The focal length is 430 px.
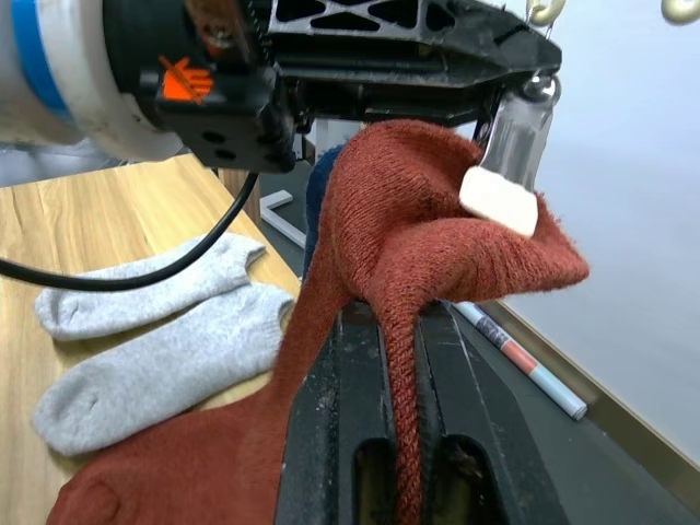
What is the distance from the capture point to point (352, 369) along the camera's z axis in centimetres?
6.6

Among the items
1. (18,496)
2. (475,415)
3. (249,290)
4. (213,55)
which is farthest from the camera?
(249,290)

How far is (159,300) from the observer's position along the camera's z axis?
13.13 inches

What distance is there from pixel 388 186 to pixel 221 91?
0.048 metres

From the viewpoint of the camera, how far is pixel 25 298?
13.35 inches

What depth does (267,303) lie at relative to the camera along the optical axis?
1.096ft

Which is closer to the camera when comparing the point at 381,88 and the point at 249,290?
the point at 381,88

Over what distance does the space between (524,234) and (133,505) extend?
239 mm

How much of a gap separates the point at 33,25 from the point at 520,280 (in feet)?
0.415

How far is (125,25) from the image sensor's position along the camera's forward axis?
10.3 cm

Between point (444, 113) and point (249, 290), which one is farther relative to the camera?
point (249, 290)

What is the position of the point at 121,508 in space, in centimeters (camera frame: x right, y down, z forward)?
(-11.9, 12.9, 21.9)

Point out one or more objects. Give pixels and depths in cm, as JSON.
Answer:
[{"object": "pinched clip", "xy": [504, 165], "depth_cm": 10.2}]

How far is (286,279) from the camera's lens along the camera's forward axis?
37.2 cm

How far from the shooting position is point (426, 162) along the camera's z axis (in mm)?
103

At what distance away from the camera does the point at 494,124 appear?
0.337 feet

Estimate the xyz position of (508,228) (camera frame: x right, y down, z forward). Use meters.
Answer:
(0.036, -0.007, 0.097)

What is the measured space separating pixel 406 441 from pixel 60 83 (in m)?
0.117
